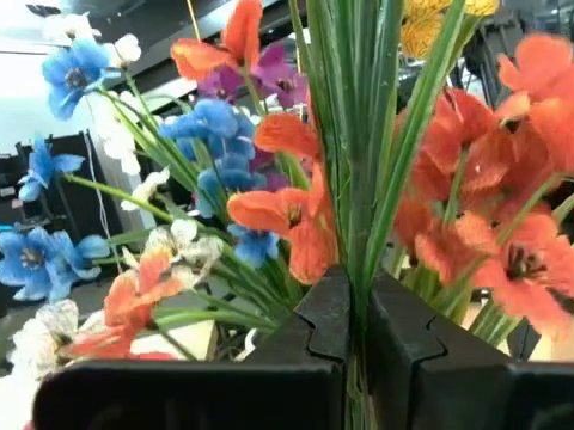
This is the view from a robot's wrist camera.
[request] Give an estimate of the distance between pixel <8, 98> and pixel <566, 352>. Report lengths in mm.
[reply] 3586 mm
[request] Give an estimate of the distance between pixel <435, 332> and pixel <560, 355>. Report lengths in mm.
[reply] 430 mm
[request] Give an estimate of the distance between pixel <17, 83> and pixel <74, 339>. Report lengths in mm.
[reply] 3567 mm
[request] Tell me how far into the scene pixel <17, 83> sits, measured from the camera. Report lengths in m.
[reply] 2.978 m
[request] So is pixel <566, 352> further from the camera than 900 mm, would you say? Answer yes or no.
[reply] no
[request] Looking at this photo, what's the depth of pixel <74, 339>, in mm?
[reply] 161 mm
